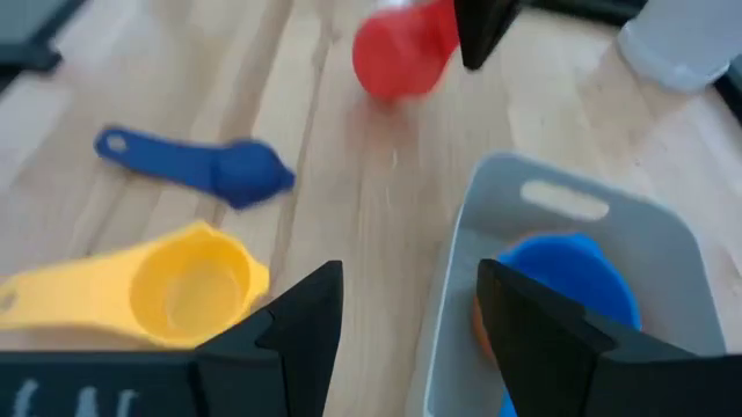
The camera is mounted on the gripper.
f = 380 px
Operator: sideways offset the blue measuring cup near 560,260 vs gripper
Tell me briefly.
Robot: Measured left/right from the fingertips, the blue measuring cup near 560,260 sits 4.0in right.
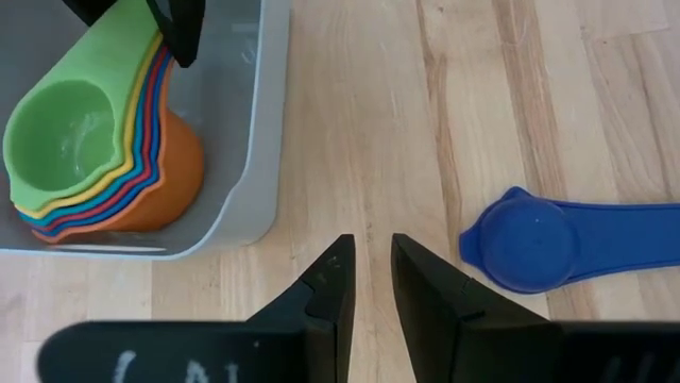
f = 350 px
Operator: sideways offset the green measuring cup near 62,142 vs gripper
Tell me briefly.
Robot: Measured left/right from the fingertips, the green measuring cup near 62,142 sits 5.9in left.
